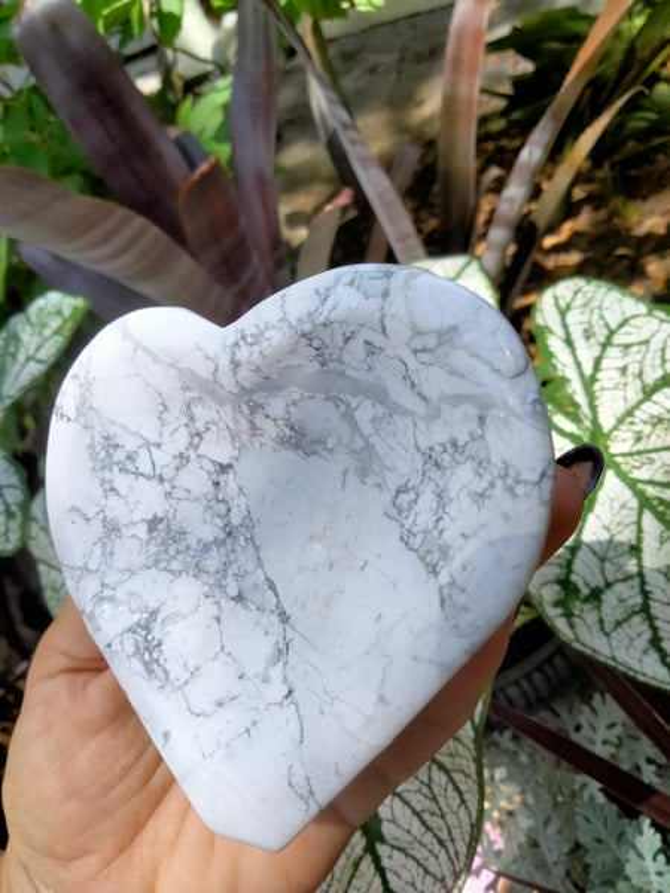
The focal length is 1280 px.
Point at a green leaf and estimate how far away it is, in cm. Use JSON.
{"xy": [422, 826], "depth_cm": 39.2}
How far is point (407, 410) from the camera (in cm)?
31.4
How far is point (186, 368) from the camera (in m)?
0.339
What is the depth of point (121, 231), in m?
0.423
